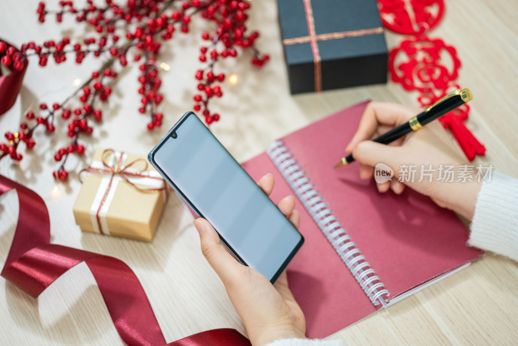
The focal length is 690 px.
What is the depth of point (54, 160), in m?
0.668
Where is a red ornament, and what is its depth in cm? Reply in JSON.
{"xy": [423, 64], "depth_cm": 71.8}
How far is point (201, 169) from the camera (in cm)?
57.5
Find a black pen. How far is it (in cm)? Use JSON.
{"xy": [421, 119], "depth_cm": 60.7}
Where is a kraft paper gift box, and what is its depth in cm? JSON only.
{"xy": [120, 196], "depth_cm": 62.0}
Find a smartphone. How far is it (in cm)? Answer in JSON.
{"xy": [225, 197], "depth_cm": 58.1}
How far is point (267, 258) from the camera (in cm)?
58.3
